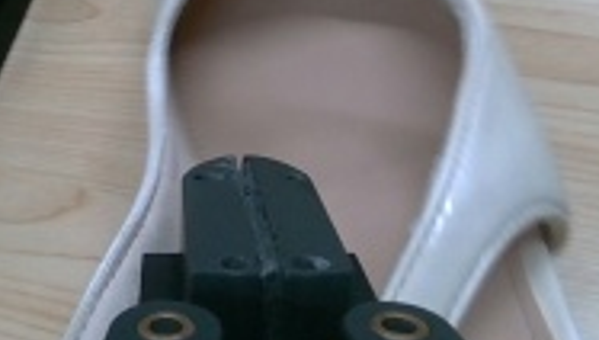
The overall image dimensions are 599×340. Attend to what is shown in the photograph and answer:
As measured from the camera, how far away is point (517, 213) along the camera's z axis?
138 mm

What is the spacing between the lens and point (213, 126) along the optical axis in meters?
0.184

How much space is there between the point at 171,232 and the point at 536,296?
0.273 ft

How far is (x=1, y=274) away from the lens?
176 mm

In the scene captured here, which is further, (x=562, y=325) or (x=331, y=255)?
(x=562, y=325)

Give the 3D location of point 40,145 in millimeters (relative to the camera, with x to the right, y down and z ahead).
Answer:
(-75, -7, 191)

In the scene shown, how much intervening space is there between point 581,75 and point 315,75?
6.2 cm

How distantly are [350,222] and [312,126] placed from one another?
2.8cm

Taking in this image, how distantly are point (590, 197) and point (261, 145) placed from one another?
76 mm

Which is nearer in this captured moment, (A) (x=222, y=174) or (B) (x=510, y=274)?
(A) (x=222, y=174)

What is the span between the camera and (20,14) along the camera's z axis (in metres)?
0.210

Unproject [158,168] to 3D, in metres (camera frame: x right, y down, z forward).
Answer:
(-0.037, 0.000, 0.177)

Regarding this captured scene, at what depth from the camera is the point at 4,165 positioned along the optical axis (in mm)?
191

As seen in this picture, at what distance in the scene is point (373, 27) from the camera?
0.609ft

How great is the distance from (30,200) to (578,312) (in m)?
0.136

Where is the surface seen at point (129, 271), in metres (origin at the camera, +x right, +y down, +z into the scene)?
(-0.043, 0.025, 0.170)

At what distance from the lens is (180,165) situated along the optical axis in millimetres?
180

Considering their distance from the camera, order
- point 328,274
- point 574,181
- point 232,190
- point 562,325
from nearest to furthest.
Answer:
point 328,274 < point 232,190 < point 562,325 < point 574,181

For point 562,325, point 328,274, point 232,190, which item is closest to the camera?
point 328,274

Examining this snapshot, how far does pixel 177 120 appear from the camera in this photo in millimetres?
186

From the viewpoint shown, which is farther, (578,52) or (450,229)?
(578,52)

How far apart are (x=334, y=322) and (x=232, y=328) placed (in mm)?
12

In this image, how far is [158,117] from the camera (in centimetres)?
18.1
